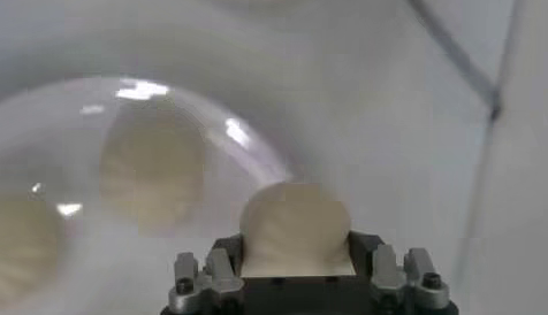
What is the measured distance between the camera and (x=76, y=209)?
30.0 centimetres

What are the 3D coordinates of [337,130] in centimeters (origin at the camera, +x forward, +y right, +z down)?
(36.8, 6.2, -2.6)

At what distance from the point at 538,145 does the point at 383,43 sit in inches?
8.86

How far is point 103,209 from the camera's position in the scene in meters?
0.30

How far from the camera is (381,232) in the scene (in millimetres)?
376

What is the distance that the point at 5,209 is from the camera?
0.28m

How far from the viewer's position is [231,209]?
32.7 centimetres

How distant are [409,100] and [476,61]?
100mm

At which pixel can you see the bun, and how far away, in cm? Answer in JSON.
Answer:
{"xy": [296, 223], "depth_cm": 23.0}

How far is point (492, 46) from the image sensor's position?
41.9cm

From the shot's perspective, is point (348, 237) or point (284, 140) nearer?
point (348, 237)

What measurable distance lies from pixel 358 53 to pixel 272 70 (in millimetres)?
92

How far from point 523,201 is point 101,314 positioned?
0.44 meters

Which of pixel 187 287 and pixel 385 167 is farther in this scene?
pixel 385 167

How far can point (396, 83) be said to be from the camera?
387 millimetres

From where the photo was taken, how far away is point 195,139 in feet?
1.04

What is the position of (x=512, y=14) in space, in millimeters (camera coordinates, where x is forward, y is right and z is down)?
(427, 277, -166)

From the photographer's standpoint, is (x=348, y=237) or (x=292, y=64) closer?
(x=348, y=237)
